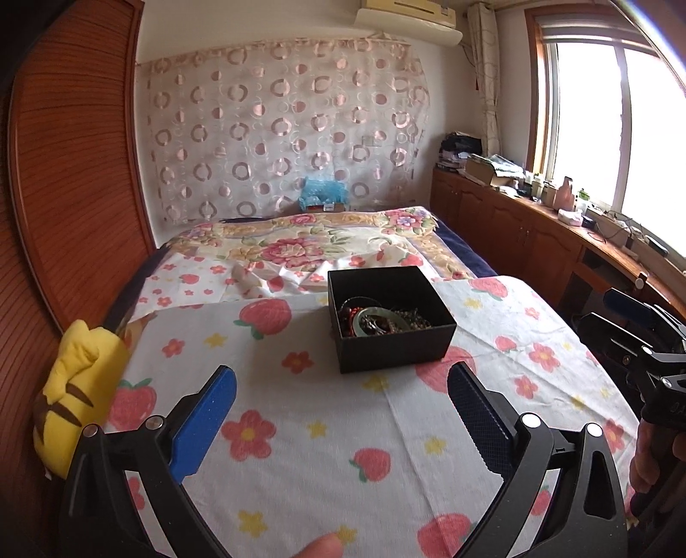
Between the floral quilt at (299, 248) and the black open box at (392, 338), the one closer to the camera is the black open box.
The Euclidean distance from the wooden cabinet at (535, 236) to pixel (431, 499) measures one hundred forty-nine centimetres.
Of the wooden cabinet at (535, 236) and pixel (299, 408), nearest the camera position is pixel (299, 408).
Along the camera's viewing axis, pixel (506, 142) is one hundred fifty-six centimetres out.
